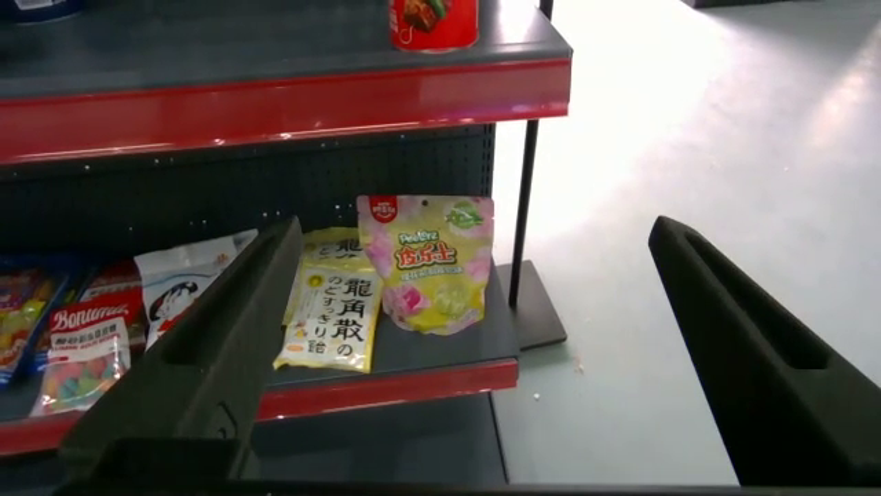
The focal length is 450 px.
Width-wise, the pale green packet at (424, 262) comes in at 15.4 cm.
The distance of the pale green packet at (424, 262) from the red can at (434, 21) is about 33.4 cm.
